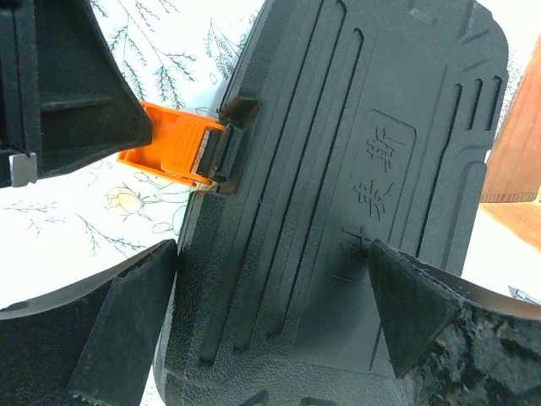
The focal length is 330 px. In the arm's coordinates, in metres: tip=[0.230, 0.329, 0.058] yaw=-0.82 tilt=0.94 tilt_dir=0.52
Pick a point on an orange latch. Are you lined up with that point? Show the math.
Orange latch: pixel (179, 131)
Going straight down, the gripper lands at: (272, 248)
Error right in the picture ≈ -0.040 m
Error up in the picture ≈ 0.057 m
Picture right, in the arm's axes = (cos(yaw), sin(yaw)) = (cos(-0.82), sin(-0.82)) = (0.682, -0.731)
Picture up, in the arm's axes = (-sin(yaw), cos(yaw)) = (0.731, 0.682)
Move = error right × picture right + error up × picture up = -0.040 × (0.682, -0.731) + 0.057 × (0.731, 0.682) = (0.014, 0.068) m
Goal = tip + move = (0.230, 0.329) + (0.014, 0.068) = (0.244, 0.397) m
Distance to move = √(0.014² + 0.068²) = 0.069 m
Lined up (within 0.02 m)? 0.069 ≥ 0.02, so no
